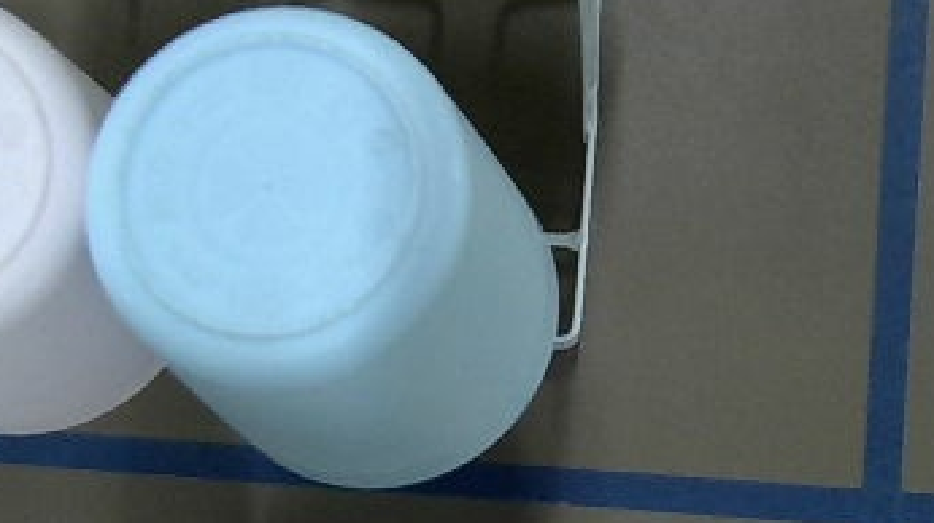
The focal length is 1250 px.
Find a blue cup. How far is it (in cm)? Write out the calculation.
Position in the image: (327, 254)
Edge pixels: (184, 381), (466, 117)
Size in pixels = sqrt((466 - 184)^2 + (381 - 117)^2) = 386 px
Actual size ≈ 5.7 cm
Depth = focal length * actual size / size in pixels = 1250 * 5.7 / 386 = 18.5 cm
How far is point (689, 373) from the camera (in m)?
0.332
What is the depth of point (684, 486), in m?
0.330
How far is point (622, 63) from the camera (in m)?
0.339
